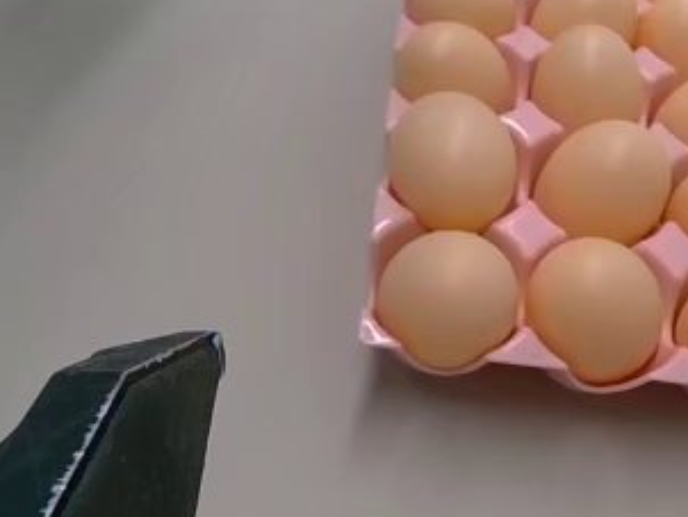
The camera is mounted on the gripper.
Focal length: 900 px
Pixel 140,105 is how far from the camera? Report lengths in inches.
13.6 in
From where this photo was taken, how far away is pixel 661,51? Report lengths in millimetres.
336 mm
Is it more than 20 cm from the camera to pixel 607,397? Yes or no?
yes
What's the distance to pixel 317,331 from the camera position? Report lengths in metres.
0.280 m
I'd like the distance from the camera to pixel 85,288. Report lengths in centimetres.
28.7 cm
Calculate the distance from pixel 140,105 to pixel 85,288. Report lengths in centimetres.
8.8 cm
